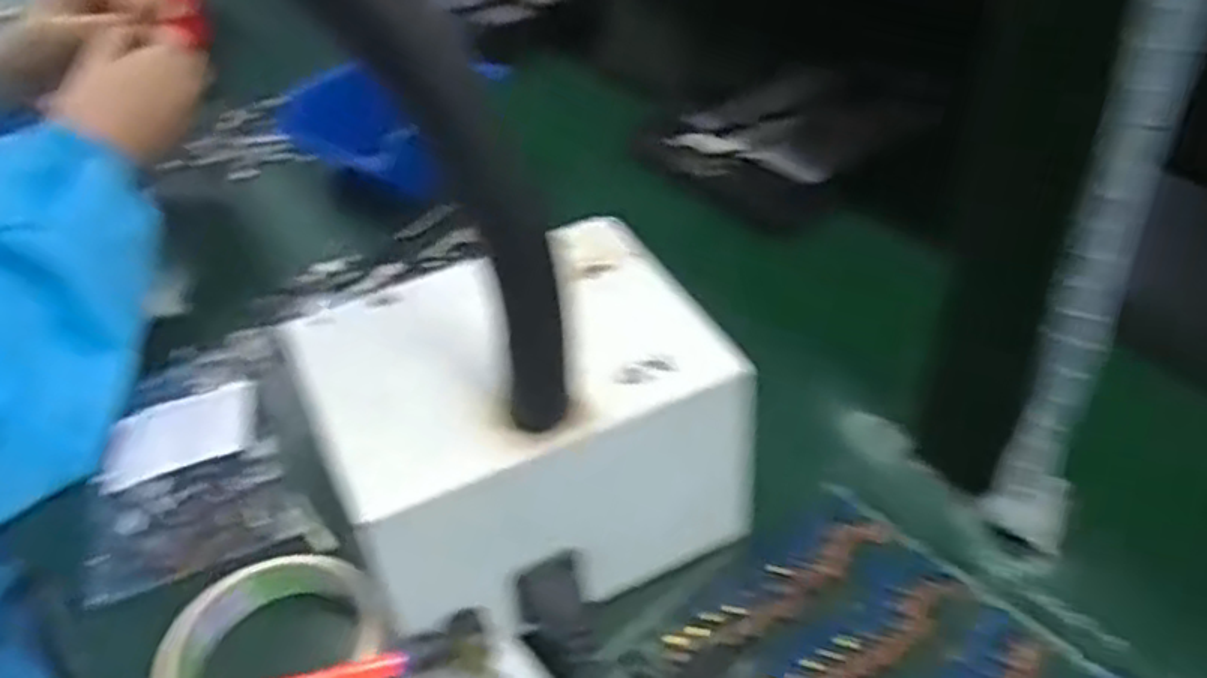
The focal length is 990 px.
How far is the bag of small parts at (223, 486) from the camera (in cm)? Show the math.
Edges: (81, 600), (337, 538)
True span ≈ 13.6 cm
Span in pixels = √((337 − 81)² + (600 − 538)²) = 263 px
Distance = focal length × true span ÷ span in pixels = 990 × 13.6 ÷ 263 = 51.2 cm
